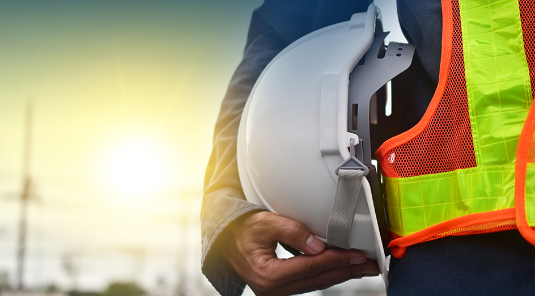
Width-wise, the strap buckle near (352, 161) comes in at 35 mm.
In this image, the depth of the white hard hat near (321, 134) is roughly 412 mm.
